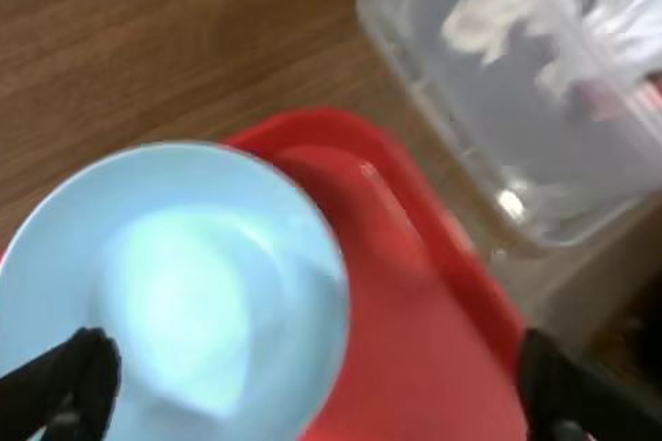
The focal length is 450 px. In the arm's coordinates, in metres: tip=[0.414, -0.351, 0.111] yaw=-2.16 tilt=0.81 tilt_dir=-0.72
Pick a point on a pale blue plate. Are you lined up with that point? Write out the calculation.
Pale blue plate: pixel (174, 250)
Where the gripper would land if it went straight down: (281, 354)
Offset right in the picture ≈ -0.049 m
Offset up in the picture ≈ 0.043 m
Picture right, in the arm's axes = (cos(yaw), sin(yaw)) = (cos(-2.16), sin(-2.16)) = (-0.556, -0.831)
Picture up, in the arm's axes = (-sin(yaw), cos(yaw)) = (0.831, -0.556)
Move = offset right × picture right + offset up × picture up = -0.049 × (-0.556, -0.831) + 0.043 × (0.831, -0.556) = (0.063, 0.017) m
Target = tip + move = (0.414, -0.351) + (0.063, 0.017) = (0.477, -0.334) m
Length of the move = √(0.063² + 0.017²) = 0.065 m
Lined up (within 0.02 m)? 0.065 ≥ 0.02, so no
